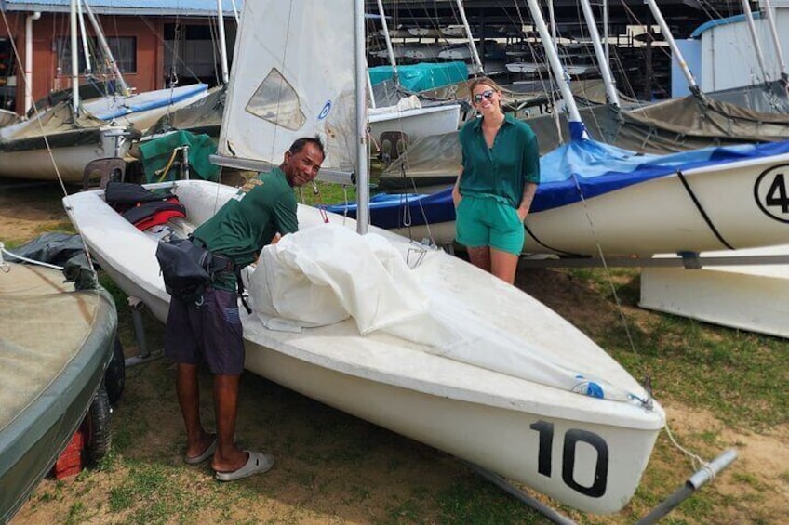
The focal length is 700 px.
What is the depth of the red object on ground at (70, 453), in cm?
342.6
